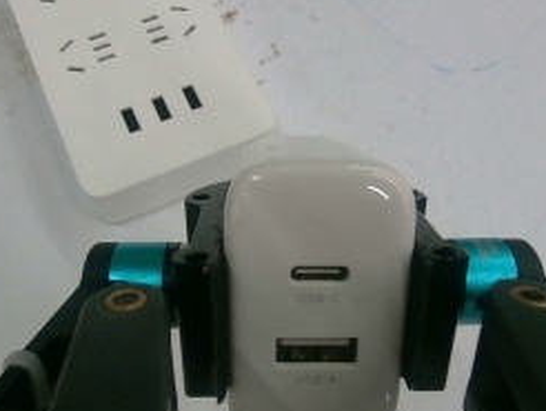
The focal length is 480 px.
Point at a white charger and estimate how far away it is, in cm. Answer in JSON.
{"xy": [318, 305], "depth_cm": 9.0}
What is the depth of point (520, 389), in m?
0.063
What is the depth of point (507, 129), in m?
0.247
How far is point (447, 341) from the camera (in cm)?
8.9
